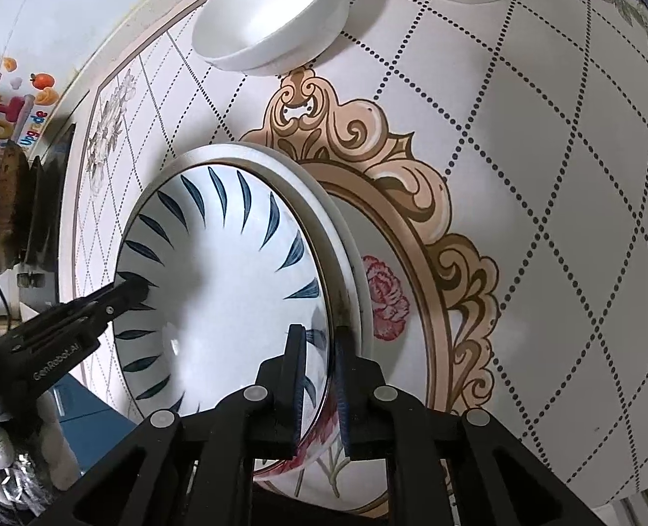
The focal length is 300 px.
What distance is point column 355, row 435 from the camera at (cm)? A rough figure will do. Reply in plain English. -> Point column 355, row 435 sits 7 centimeters from the camera.
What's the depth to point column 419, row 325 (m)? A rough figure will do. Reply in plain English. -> Point column 419, row 325 sits 0.15 meters from the camera.
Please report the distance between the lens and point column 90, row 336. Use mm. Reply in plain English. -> From the viewpoint of this photo, point column 90, row 336 is 132 millimeters away.
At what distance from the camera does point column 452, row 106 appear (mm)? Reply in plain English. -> The distance between the lens and point column 452, row 106 is 140 millimeters.
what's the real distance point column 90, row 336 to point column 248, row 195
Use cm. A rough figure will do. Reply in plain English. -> Measured point to point, point column 90, row 336 and point column 248, row 195 are 12 centimeters apart.
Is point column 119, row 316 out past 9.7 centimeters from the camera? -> yes
